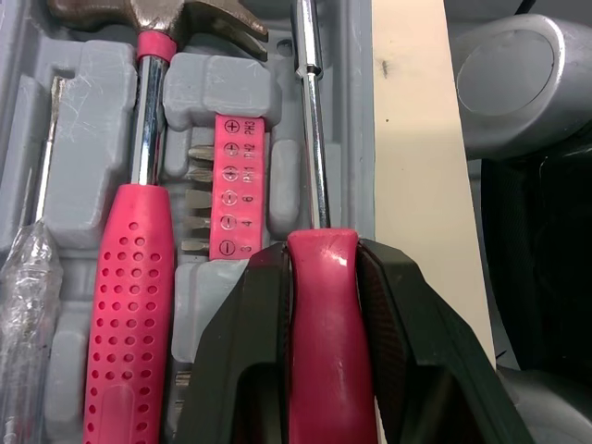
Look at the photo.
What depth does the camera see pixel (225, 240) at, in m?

The depth is 0.113 m.

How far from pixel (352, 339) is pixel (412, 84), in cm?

roughly 11.4 cm

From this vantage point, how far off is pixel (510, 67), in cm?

Roughly 22.5 cm.

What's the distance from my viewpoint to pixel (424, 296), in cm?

Roughly 6.9 cm.

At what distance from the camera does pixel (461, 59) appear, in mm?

Its depth is about 248 mm.

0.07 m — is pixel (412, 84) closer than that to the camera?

no

